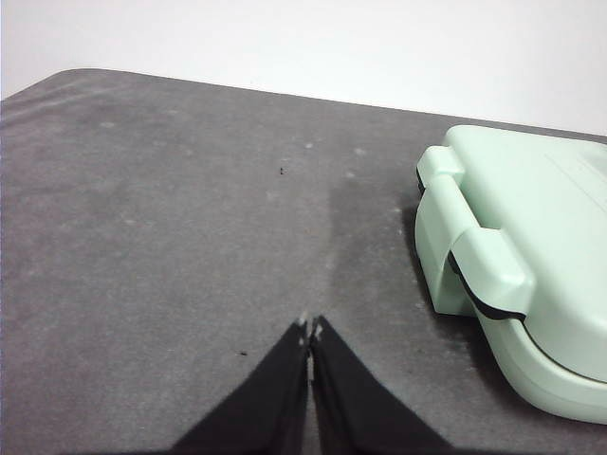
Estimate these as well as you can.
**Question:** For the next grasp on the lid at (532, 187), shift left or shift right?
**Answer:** right

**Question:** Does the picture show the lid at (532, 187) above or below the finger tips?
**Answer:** above

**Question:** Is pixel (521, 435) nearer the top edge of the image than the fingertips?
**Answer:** no

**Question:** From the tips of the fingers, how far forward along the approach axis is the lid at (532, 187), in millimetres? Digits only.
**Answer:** 176

